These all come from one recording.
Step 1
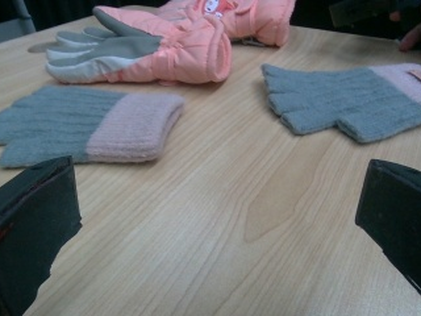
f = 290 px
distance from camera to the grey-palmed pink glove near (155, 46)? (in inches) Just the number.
10.8
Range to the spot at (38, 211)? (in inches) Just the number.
2.7
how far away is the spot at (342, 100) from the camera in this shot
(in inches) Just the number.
9.6
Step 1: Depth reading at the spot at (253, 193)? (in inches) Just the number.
6.9
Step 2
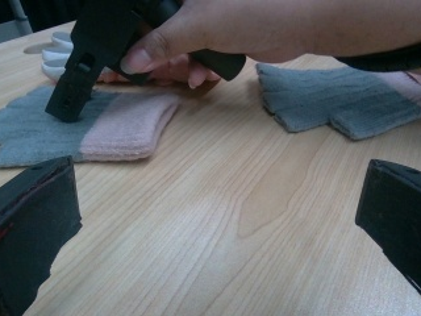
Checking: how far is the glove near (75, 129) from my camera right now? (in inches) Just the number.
8.5
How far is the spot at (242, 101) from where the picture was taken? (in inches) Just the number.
10.3
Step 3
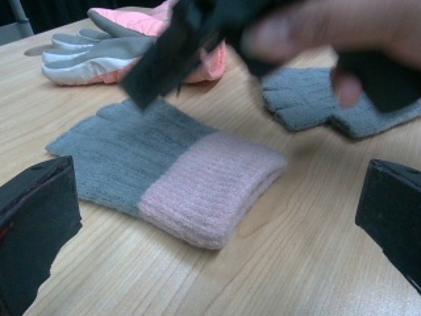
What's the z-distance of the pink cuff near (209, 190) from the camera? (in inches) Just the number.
6.2
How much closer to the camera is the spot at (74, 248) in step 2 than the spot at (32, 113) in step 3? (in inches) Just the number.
4.4
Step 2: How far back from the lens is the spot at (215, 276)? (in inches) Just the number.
5.3
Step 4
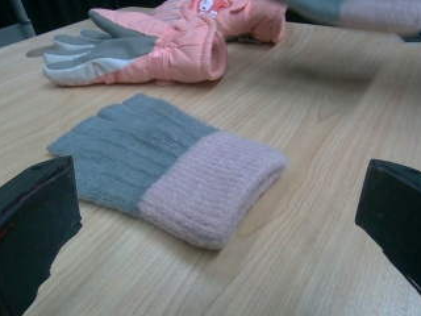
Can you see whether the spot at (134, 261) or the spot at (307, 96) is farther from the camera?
spot at (307, 96)
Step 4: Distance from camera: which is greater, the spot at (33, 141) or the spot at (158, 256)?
spot at (33, 141)
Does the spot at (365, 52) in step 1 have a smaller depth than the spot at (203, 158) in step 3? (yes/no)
No.
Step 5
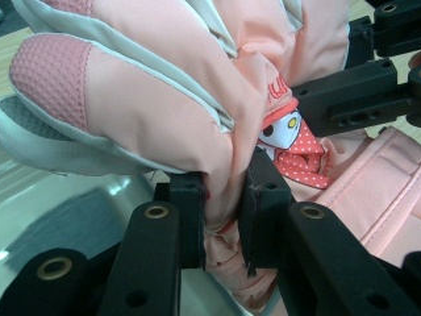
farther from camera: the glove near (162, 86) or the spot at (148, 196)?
spot at (148, 196)
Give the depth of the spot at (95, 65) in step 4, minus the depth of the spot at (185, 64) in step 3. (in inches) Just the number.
5.2
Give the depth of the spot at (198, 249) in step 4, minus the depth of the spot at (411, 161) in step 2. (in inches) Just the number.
-2.0
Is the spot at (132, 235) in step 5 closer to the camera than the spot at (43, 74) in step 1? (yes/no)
Yes.
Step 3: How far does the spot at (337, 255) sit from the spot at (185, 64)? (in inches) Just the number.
4.8
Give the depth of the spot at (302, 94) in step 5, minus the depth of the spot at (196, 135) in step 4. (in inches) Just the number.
-4.2
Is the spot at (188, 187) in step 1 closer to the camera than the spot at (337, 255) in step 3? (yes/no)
No.
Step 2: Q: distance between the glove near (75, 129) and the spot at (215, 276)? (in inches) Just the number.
6.1
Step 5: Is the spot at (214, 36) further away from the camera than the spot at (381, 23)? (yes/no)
No.
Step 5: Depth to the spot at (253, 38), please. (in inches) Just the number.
3.3
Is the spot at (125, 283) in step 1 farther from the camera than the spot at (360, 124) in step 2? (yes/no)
No.
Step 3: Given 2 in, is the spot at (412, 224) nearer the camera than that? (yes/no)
No.
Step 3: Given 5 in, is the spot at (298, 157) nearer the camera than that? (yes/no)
No.
